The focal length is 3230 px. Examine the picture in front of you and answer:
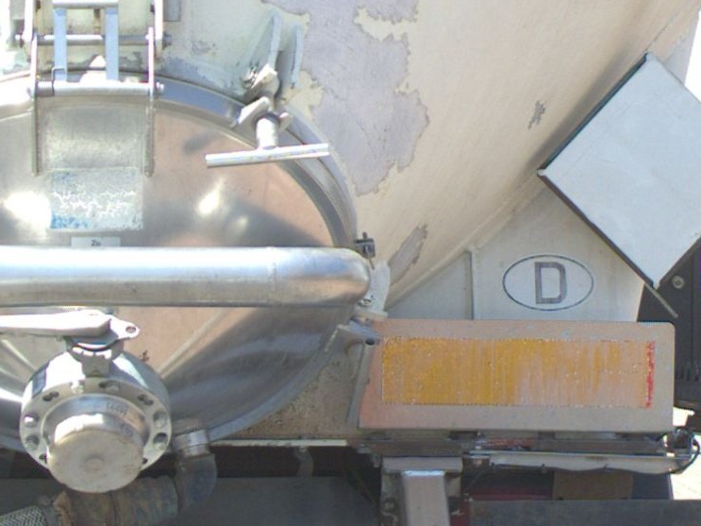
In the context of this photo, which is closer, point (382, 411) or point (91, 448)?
point (91, 448)

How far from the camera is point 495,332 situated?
229 inches

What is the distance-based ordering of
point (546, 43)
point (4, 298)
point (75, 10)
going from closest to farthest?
point (4, 298) < point (75, 10) < point (546, 43)

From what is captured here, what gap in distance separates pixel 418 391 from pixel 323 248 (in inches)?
25.6

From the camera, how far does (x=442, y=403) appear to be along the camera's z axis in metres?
5.69

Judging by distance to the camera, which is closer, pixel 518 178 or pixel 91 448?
pixel 91 448

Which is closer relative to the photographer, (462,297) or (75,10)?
(75,10)

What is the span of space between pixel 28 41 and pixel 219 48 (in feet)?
1.00

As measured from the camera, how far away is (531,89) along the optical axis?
18.0 feet

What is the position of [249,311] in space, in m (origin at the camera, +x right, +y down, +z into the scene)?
(-0.15, 0.07, 4.95)

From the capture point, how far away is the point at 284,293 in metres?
4.84

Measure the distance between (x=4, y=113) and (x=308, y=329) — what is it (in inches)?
24.0

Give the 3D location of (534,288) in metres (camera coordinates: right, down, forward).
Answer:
(0.33, 0.05, 5.88)

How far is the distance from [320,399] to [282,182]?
2.66 ft

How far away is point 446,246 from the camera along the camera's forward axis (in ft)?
18.1

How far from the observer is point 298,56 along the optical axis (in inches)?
199

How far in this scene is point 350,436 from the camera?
5.74 metres

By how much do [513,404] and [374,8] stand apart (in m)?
0.90

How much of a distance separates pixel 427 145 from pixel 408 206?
12cm

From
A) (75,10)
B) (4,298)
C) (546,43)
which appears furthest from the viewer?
(546,43)

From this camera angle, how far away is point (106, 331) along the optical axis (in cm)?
483

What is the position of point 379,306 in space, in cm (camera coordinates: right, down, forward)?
(5, 7, 543)

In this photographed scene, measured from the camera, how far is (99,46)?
16.5 ft
